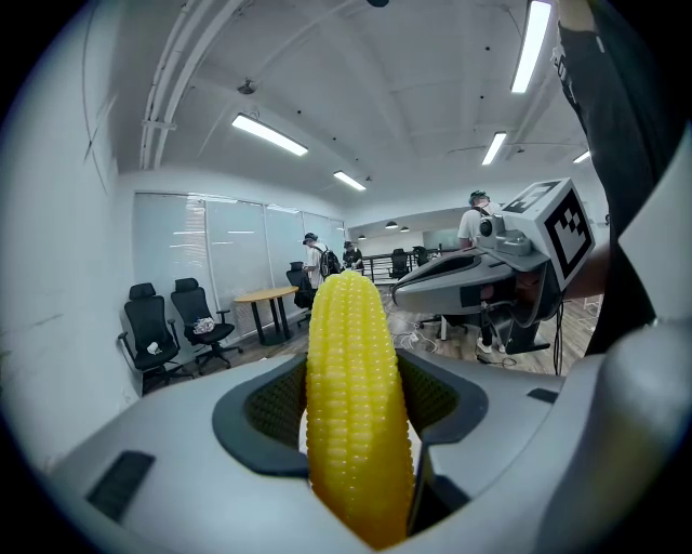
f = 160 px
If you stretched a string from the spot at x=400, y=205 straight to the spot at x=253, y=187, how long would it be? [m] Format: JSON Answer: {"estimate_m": 3.920}
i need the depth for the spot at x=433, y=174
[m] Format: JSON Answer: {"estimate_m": 3.930}
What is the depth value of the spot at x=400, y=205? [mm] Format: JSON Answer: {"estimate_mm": 4571}
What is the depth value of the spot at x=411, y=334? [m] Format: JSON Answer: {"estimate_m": 2.004}
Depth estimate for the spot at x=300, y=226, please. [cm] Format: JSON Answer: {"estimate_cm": 361.4}
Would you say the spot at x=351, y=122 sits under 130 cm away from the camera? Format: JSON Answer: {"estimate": false}
